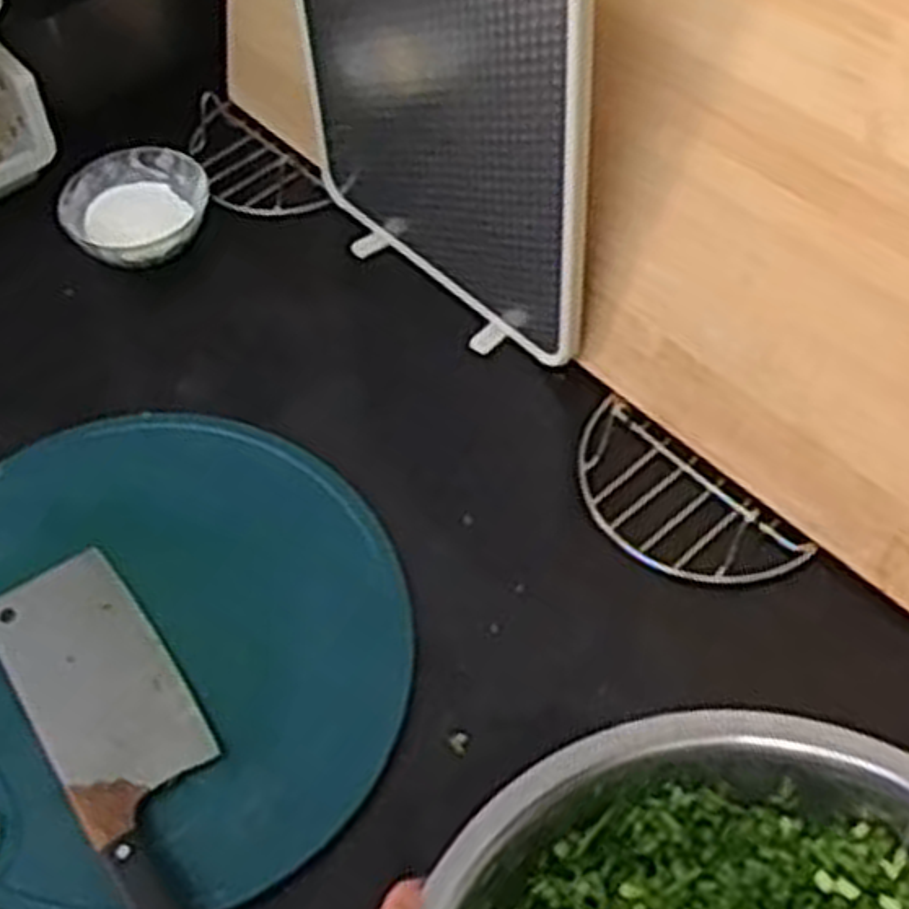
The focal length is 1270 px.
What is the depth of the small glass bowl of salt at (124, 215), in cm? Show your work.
Edge pixels: (56, 206), (208, 205)
Physical size ≈ 12.7 cm
Size in the image = √((208 − 56)² + (206 − 205)²) = 152 px
Depth = focal length × physical size ÷ size in the image = 1270 × 12.7 ÷ 152 = 106.1 cm
